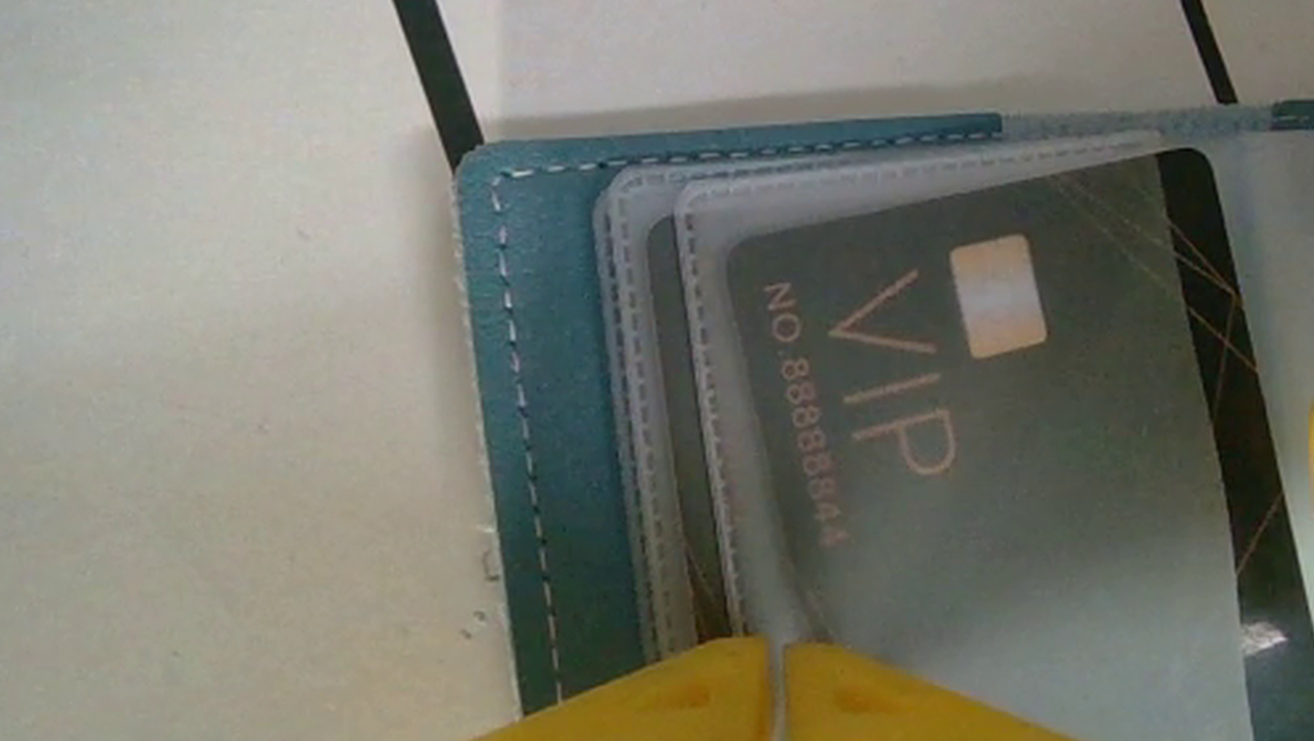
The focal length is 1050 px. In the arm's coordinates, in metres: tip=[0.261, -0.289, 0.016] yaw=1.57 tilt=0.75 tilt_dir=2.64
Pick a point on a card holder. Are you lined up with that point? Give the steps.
Card holder: at (535, 443)
Where the gripper would land, going straight down: (727, 680)
Gap right in the image ≈ -0.021 m
Gap up in the image ≈ 0.022 m
Image right, in the arm's axes = (cos(yaw), sin(yaw)) = (cos(1.57), sin(1.57)) = (0.001, 1.000)
Image up, in the arm's axes = (-sin(yaw), cos(yaw)) = (-1.000, 0.001)
Move = gap right * image right + gap up * image up = -0.021 * (0.001, 1.000) + 0.022 * (-1.000, 0.001) = (-0.022, -0.021) m
Goal = tip + move = (0.261, -0.289) + (-0.022, -0.021) = (0.239, -0.310) m
Length of the move = sqrt((-0.022)^2 + (-0.021)^2) = 0.030 m
Lined up (within 0.02 m)? 0.030 >= 0.02, so no
